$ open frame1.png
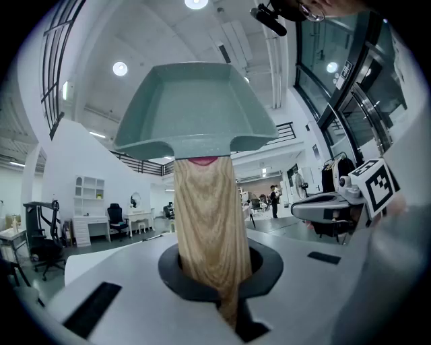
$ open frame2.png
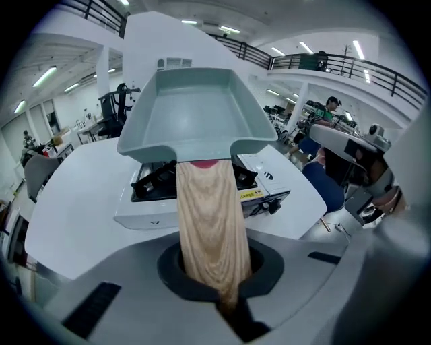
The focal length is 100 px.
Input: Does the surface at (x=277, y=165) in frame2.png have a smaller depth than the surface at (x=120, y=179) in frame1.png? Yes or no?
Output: Yes.
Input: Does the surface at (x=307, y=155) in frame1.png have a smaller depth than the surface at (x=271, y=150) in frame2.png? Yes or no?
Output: No.
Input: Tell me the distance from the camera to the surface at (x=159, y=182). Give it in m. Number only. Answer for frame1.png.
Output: 5.87
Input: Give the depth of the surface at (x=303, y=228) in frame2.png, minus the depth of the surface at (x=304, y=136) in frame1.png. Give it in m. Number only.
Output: -2.58
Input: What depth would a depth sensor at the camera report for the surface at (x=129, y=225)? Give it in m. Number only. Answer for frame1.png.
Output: 2.50
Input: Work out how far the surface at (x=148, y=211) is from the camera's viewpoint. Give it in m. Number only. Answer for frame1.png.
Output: 3.54
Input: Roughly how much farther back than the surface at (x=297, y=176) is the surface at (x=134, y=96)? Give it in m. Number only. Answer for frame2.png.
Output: 1.37
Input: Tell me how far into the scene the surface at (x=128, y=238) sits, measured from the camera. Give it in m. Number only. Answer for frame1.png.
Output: 2.24
